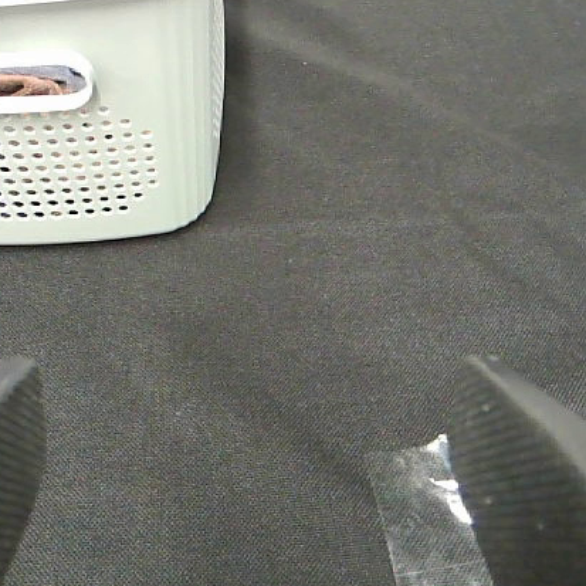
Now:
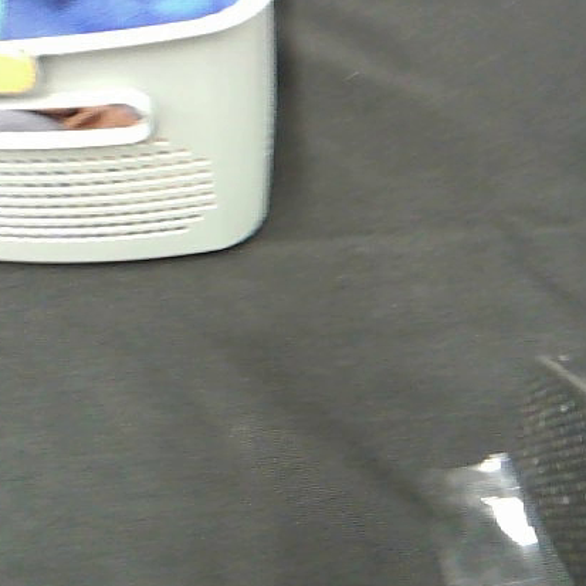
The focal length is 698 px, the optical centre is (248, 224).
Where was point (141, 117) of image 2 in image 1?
[81, 82]
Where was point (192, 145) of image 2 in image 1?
[134, 117]
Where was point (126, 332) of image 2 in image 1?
[65, 315]
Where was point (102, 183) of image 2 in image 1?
[40, 156]
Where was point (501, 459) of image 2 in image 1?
[446, 440]
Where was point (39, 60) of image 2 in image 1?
out of view
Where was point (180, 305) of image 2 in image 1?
[123, 288]
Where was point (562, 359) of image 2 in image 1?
[508, 342]
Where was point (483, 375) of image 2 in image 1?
[429, 358]
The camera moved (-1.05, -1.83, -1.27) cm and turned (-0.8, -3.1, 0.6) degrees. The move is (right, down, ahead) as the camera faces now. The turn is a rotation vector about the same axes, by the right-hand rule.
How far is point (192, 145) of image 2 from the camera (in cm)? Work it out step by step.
Match in image 1: (134, 117)
Lens distortion: small
With the camera's turn undone = (134, 117) rotated by (0.8, 3.1, -0.6) degrees = (171, 109)
Disparity in y = 109 − 145 = -36 px
Pixels from centre = 109 − 224 = -115 px
Depth = (focal length × move down − pixels from centre × move ahead) / disparity = (698 × (-1.83) − (-115) × (-1.27)) / (-36) = (-1277.34 − 146.05) / (-36) = -1423.39 / (-36) = 39.5 cm
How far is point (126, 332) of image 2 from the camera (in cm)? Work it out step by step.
Match in image 1: (65, 315)
Lens distortion: small
With the camera's turn undone = (65, 315) rotated by (0.8, 3.1, -0.6) degrees = (106, 306)
Disparity in y = 306 − 332 = -26 px
Pixels from centre = 306 − 224 = 82 px
Depth = (focal length × move down − pixels from centre × move ahead) / disparity = (698 × (-1.83) − 82 × (-1.27)) / (-26) = (-1277.34 − (-104.14)) / (-26) = -1173.2 / (-26) = 45.1 cm
